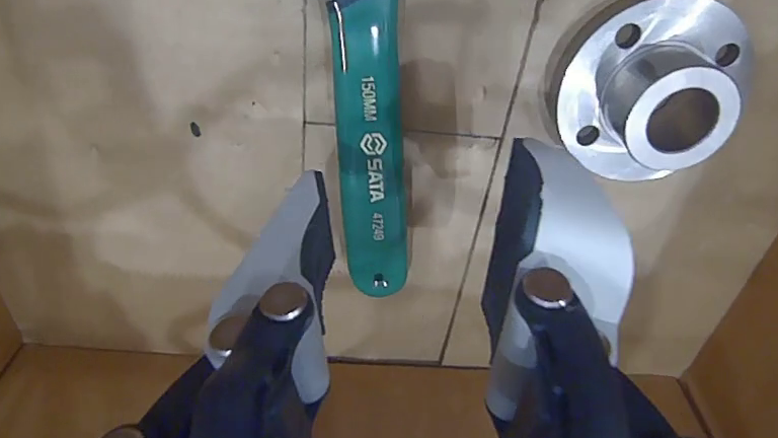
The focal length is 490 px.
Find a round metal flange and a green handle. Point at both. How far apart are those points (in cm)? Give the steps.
Round metal flange: at (652, 91), depth ≈ 12.3 cm
Green handle: at (364, 17), depth ≈ 12.5 cm
Offset in the image plane ≈ 7.7 cm
Depth offset = 12.5 - 12.3 = 0.2 cm
Total distance = √(offset in the image plane² + depth offset²) = √(7.7² + 0.2²) = 7.7 cm
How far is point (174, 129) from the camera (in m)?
0.146
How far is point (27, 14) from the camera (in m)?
0.126
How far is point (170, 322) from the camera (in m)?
0.189
